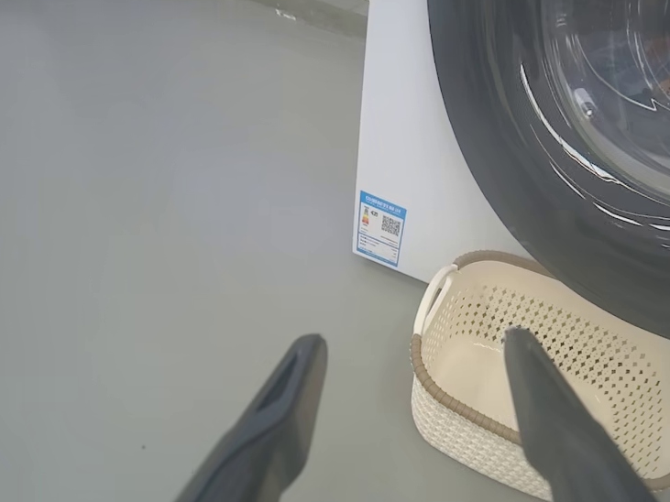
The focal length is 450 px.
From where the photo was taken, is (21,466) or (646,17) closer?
(646,17)

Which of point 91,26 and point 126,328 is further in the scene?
point 91,26

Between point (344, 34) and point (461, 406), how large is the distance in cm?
100.4

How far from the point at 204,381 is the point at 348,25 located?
88.4cm

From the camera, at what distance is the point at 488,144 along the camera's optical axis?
1.306 ft

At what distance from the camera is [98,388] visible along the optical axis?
1.714 ft

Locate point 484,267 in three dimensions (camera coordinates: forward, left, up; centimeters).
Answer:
(49.7, -17.3, -1.9)

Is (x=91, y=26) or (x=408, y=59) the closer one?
(x=408, y=59)

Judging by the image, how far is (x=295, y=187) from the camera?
2.524 feet

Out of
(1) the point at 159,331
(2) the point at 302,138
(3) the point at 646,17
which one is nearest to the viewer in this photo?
(3) the point at 646,17

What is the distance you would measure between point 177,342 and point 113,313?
0.092 metres

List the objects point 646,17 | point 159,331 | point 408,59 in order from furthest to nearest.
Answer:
point 159,331
point 408,59
point 646,17

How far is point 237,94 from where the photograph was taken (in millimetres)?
919

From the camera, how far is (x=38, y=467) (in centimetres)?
46.5

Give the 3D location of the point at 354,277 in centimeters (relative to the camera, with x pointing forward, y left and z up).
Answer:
(64.4, -2.9, -3.7)

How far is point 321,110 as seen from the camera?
904mm

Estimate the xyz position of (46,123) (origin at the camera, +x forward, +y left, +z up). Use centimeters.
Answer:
(84.3, 47.9, 21.5)

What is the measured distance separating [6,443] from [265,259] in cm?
33.6

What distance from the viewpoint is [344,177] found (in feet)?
2.547

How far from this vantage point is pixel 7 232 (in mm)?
683

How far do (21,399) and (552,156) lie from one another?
0.585m

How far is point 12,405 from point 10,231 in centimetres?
27.7

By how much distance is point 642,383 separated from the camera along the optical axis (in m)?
0.442
